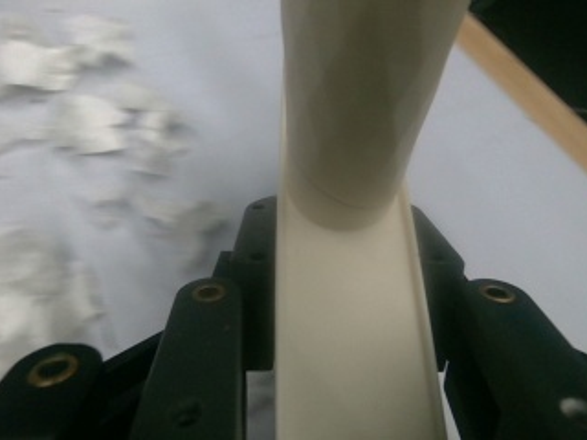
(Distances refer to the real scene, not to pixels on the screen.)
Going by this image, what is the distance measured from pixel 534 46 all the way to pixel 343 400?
1.851 metres

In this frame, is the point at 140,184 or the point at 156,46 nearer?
the point at 140,184

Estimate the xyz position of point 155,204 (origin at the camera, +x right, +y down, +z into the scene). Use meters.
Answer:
(-0.054, -0.006, 0.156)

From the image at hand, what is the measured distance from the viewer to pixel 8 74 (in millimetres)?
166

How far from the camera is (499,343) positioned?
6.0cm

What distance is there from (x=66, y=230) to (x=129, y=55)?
0.097 m

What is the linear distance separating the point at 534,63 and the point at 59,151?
5.923 feet

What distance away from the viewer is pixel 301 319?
0.074 meters

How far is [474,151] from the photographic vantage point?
237 mm

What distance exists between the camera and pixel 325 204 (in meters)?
0.086

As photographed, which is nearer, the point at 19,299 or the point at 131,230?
the point at 19,299

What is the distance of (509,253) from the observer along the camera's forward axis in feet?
0.665

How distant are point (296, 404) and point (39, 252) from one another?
0.112 metres

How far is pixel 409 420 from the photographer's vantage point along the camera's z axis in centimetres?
6.4

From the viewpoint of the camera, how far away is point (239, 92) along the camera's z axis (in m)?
0.202

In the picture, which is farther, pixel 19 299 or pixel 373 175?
pixel 19 299

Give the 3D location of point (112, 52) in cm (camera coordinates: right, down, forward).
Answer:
(-8.6, -8.0, 18.9)

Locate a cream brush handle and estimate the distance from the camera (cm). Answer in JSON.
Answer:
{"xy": [349, 303], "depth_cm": 7.6}
